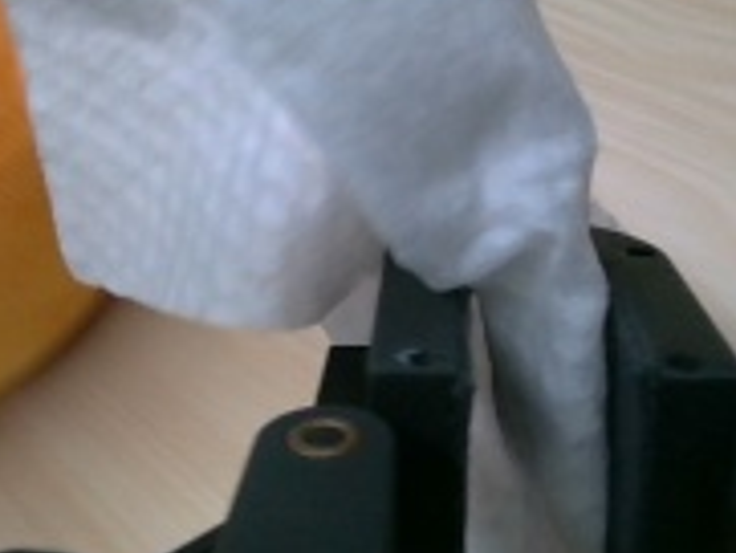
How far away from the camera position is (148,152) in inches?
3.35

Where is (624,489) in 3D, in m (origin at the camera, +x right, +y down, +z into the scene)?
(0.023, 0.019, 0.078)

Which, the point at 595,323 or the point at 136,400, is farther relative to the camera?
the point at 136,400

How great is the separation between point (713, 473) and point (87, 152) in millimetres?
65

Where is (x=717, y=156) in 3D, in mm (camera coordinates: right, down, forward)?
(76, -26, 187)

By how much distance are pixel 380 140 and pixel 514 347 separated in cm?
2.5

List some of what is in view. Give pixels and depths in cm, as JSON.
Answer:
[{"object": "wipe", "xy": [262, 50], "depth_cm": 7.4}]

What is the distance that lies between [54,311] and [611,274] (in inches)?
5.18

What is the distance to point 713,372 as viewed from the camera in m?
0.070

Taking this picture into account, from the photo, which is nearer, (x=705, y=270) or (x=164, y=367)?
(x=705, y=270)

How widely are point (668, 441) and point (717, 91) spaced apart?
0.147m

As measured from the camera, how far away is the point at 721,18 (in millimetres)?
205

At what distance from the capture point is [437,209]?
81 mm

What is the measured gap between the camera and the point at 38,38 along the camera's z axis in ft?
0.276

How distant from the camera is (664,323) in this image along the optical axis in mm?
78

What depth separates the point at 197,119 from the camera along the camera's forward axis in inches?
3.19

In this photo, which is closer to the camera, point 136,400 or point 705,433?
point 705,433

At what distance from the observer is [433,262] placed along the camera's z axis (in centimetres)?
8.4
